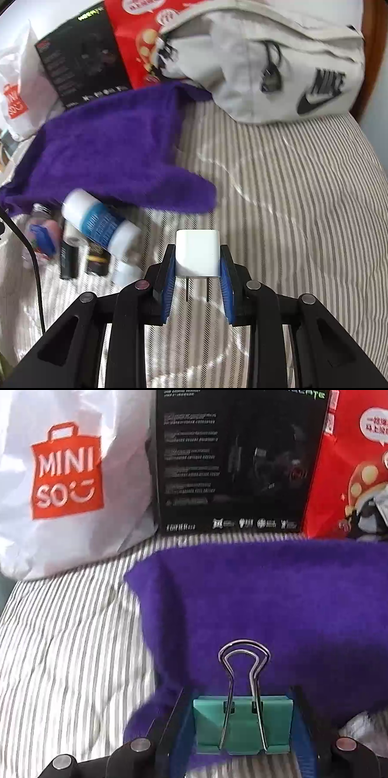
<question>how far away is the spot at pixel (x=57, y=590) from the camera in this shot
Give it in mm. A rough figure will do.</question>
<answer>324</answer>
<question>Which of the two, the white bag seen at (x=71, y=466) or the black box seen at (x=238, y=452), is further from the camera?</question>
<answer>black box</answer>
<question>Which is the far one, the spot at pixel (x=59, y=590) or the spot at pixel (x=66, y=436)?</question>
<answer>spot at pixel (x=59, y=590)</answer>
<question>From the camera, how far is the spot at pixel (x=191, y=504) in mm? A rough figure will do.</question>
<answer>358</answer>
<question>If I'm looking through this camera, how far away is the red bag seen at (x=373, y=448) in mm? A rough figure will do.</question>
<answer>273</answer>
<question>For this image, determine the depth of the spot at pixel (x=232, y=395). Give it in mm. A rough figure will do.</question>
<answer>261</answer>
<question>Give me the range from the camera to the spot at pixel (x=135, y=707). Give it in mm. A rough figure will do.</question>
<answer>204</answer>
